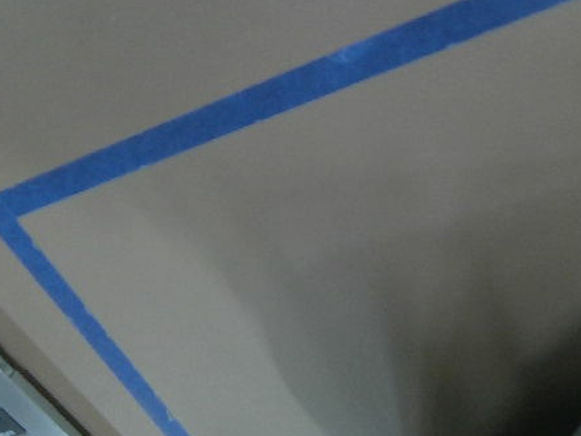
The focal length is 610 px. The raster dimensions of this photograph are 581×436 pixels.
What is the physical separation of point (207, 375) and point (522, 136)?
0.457 ft

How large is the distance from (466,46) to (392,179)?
0.041m

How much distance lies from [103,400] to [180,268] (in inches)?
3.10

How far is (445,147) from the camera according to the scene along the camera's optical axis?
165 mm

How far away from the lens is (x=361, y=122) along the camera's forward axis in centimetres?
16.5

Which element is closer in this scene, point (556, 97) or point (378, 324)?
point (556, 97)

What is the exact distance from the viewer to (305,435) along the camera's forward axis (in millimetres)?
238

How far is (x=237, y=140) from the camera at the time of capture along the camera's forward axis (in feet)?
0.568

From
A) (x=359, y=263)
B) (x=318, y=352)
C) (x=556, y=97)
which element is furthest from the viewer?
(x=318, y=352)

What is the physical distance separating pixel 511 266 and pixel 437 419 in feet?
0.242

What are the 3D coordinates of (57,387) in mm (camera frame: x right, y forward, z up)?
(-91, 243, -66)

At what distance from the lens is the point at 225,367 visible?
224 mm

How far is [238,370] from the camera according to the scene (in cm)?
22.4

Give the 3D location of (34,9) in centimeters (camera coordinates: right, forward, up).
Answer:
(-6.5, 16.1, 5.3)

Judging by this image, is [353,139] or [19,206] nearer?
[353,139]

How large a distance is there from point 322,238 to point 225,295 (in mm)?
41

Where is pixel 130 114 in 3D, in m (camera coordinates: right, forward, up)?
(-0.045, 0.173, 0.029)

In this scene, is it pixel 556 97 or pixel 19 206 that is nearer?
pixel 556 97

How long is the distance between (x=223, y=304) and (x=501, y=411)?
10.8cm

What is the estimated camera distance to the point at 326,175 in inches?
6.90

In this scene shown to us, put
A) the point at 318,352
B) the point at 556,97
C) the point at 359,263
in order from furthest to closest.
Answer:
the point at 318,352 → the point at 359,263 → the point at 556,97

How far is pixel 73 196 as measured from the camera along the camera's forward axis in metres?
0.191

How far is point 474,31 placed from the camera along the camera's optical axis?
0.148 meters
